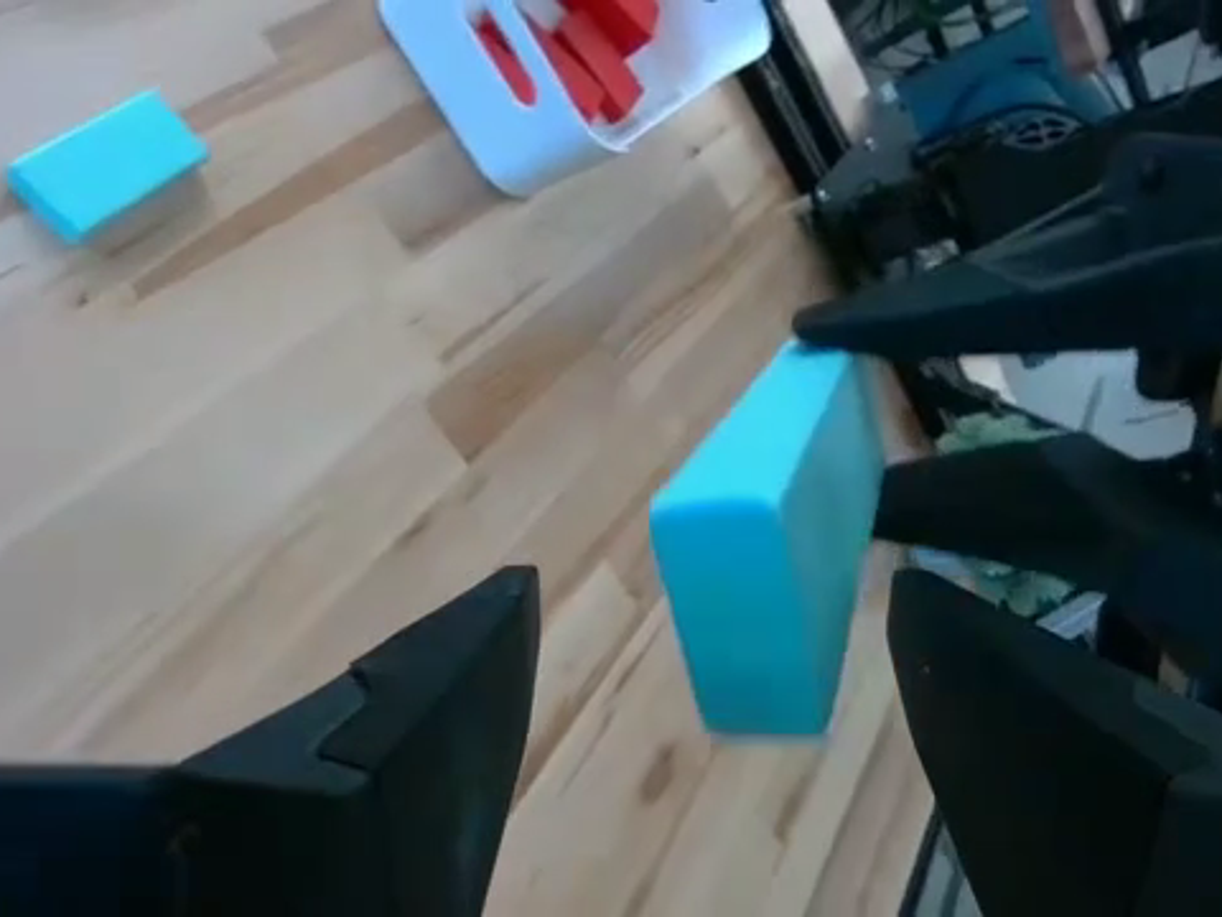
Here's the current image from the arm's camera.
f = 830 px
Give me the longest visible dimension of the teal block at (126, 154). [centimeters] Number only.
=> 6.2
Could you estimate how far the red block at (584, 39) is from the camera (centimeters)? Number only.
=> 47.4
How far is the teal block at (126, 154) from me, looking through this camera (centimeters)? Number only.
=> 29.9
